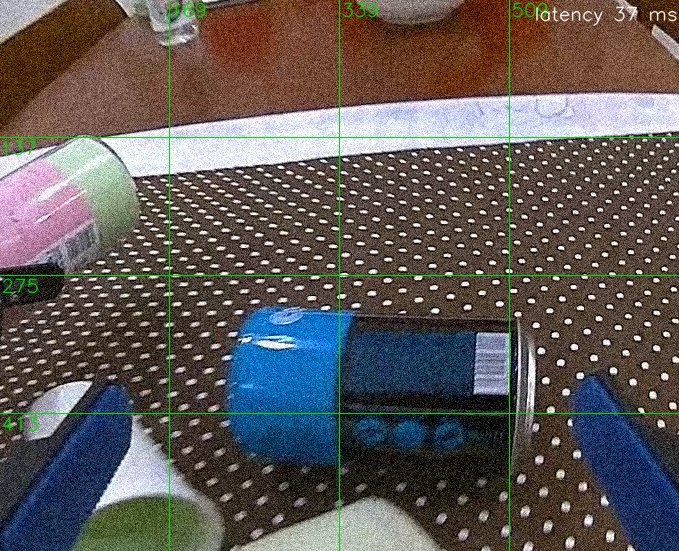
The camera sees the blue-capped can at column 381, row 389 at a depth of 190 mm.
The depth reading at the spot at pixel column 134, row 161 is 465 mm.
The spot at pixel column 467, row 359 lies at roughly 188 mm from the camera.
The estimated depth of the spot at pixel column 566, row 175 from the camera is 349 mm.
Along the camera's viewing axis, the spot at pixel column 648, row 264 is 281 mm out.
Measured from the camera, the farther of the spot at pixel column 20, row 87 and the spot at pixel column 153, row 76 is the spot at pixel column 20, row 87.
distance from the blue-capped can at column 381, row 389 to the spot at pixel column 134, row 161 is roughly 368 mm
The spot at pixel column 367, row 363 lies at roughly 195 mm from the camera.
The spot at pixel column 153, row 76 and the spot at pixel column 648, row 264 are 588 mm apart.
